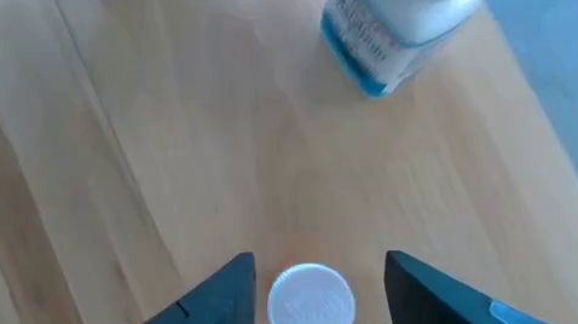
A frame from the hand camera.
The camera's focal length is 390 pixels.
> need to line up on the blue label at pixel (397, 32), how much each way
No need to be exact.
right: 27 mm, up: 63 mm
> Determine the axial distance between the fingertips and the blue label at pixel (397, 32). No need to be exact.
54 mm
